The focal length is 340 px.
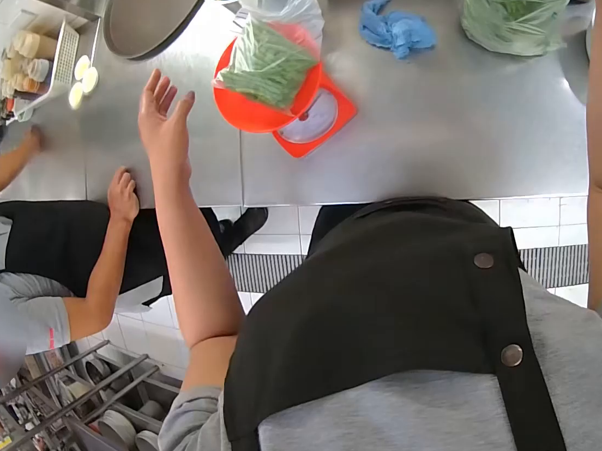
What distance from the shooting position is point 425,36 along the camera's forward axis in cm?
46.3

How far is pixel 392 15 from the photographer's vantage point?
48.6 centimetres

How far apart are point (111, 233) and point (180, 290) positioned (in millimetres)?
431

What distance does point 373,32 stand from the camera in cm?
50.0

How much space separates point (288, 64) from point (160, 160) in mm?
205

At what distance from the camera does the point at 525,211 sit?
1218mm

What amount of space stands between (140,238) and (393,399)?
2.524ft

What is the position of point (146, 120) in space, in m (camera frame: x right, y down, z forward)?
(-0.198, -0.122, 0.371)

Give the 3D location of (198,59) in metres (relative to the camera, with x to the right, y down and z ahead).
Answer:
(-0.243, -0.356, 0.657)

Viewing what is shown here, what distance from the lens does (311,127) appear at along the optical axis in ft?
1.803

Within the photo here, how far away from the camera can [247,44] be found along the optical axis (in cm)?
40.8

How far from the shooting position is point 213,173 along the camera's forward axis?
2.185 ft

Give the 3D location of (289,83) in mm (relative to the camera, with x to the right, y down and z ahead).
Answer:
(-20, -183, 412)

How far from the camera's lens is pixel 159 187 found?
38.6 centimetres

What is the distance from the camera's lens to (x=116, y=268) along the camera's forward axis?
2.294 feet
